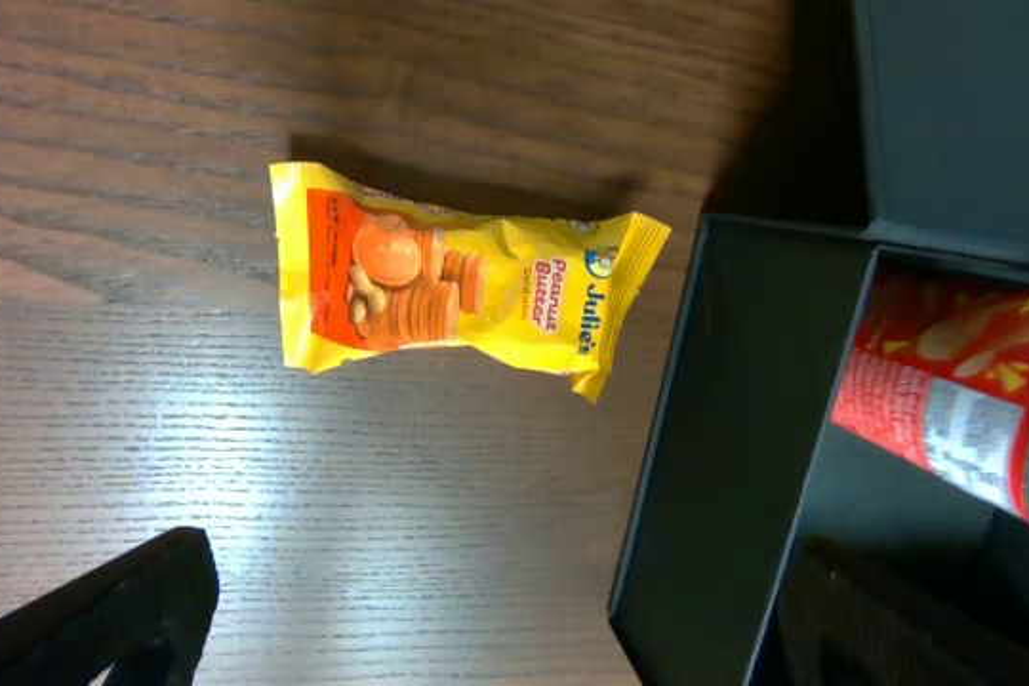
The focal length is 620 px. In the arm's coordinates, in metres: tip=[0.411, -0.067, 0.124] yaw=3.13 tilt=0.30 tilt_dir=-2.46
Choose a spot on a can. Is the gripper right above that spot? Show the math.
Can: pixel (970, 380)
Spot straight below the gripper: (401, 341)
Gap right in the picture ~ 0.164 m
Gap up in the picture ~ 0.000 m
Picture right, in the arm's axes = (cos(yaw), sin(yaw)) = (cos(3.13), sin(3.13)) = (-1.000, 0.012)
Picture up, in the arm's axes = (-sin(yaw), cos(yaw)) = (-0.012, -1.000)
Move = gap right * picture right + gap up * picture up = 0.164 * (-1.000, 0.012) + 0.000 * (-0.012, -1.000) = (-0.164, 0.002) m
Target = tip + move = (0.411, -0.067) + (-0.164, 0.002) = (0.247, -0.065) m
Distance to move = sqrt((-0.164)**2 + 0.002**2) = 0.164 m
Lined up (within 0.02 m)? 0.164 >= 0.02, so no
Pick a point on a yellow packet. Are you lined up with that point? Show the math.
Yellow packet: pixel (410, 275)
Spot straight below the gripper: (401, 341)
Gap right in the picture ~ 0.000 m
Gap up in the picture ~ 0.029 m
Picture right, in the arm's axes = (cos(yaw), sin(yaw)) = (cos(3.13), sin(3.13)) = (-1.000, 0.012)
Picture up, in the arm's axes = (-sin(yaw), cos(yaw)) = (-0.012, -1.000)
Move = gap right * picture right + gap up * picture up = 0.000 * (-1.000, 0.012) + 0.029 * (-0.012, -1.000) = (0.000, -0.029) m
Target = tip + move = (0.411, -0.067) + (0.000, -0.029) = (0.411, -0.096) m
Distance to move = sqrt(0.000**2 + (-0.029)**2) = 0.029 m
Lined up (within 0.02 m)? 0.029 >= 0.02, so no
